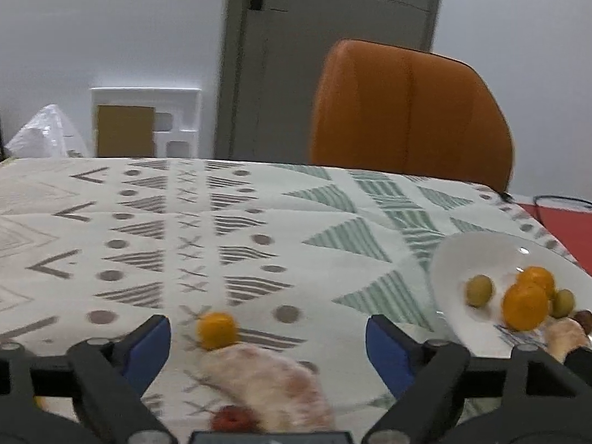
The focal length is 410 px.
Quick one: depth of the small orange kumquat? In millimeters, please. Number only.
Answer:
240
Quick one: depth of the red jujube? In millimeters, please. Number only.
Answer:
188
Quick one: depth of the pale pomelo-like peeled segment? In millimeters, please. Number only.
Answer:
217
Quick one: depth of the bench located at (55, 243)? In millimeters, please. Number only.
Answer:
317
